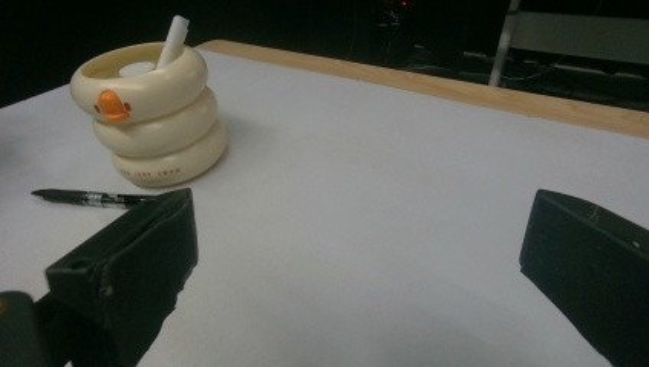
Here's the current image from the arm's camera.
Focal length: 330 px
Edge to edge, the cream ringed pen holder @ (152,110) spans 0.095 m.
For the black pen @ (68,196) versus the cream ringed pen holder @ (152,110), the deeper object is the black pen.
